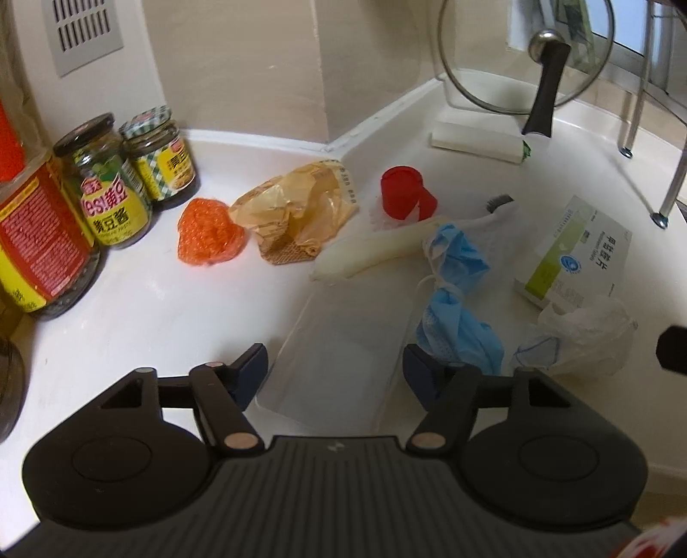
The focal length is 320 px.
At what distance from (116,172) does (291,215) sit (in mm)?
174

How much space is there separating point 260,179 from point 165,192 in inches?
4.14

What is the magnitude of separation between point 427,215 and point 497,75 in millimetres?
467

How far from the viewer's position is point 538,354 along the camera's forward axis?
0.440 ft

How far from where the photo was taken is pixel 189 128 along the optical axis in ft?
1.010

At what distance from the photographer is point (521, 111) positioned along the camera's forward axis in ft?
1.458

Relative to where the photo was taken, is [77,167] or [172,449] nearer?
[172,449]

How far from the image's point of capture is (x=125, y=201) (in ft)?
0.780

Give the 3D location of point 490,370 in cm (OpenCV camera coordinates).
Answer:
(7.5, 4.8, 13.6)

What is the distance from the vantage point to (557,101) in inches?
16.29

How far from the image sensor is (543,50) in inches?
11.28

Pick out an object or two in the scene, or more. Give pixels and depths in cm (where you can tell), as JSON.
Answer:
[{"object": "white countertop", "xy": [171, 301], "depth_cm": 21.3}, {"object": "clear flat plastic tray", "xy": [339, 344]}]

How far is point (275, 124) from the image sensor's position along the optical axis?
0.806 ft

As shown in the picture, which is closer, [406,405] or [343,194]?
[406,405]

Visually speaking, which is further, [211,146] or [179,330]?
[211,146]

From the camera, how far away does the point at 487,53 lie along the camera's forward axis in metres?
0.446

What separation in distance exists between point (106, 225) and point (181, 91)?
0.530 feet

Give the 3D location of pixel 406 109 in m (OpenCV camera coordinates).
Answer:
(0.078, -0.177, 0.311)
